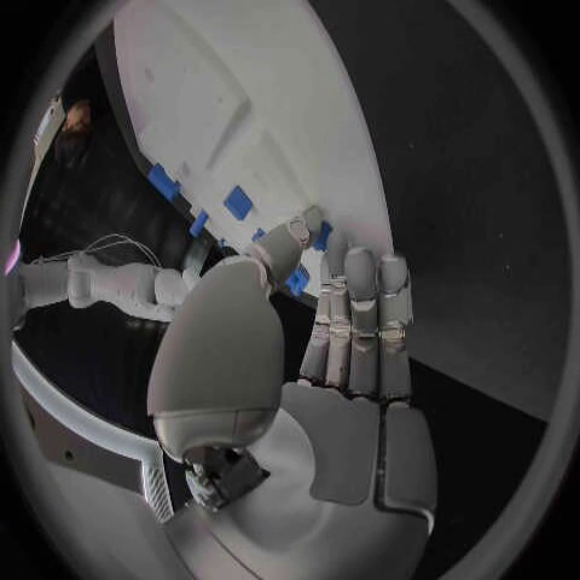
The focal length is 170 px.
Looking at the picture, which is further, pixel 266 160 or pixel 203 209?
pixel 203 209

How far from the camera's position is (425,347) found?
0.169m

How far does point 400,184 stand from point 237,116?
0.095 metres

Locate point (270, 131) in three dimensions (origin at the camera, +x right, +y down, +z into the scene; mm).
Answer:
(-13, -74, 78)

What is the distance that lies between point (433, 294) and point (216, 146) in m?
0.192

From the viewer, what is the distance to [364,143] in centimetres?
5.7

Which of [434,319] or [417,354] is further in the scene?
[417,354]

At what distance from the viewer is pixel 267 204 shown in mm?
128

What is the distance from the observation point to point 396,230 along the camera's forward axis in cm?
8.7

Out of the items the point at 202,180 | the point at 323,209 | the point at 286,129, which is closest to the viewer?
the point at 286,129

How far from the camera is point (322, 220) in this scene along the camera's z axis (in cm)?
11.8

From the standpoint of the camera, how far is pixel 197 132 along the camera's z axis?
95mm

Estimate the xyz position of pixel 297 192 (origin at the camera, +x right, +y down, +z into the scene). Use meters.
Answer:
(0.004, -0.052, 0.102)

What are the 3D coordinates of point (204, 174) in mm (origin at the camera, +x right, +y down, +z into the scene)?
(-105, -110, 160)

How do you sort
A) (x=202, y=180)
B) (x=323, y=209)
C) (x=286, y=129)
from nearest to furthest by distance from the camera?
(x=286, y=129)
(x=323, y=209)
(x=202, y=180)

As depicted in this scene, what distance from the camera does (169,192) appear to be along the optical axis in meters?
0.233

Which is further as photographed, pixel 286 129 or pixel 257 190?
pixel 257 190

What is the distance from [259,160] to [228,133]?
0.102 ft

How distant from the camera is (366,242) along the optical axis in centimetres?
10.7

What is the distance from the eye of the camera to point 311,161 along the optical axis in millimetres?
82

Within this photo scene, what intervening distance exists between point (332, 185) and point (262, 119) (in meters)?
0.052

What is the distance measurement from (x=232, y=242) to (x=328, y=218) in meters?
0.249

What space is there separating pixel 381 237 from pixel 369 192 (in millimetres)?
29
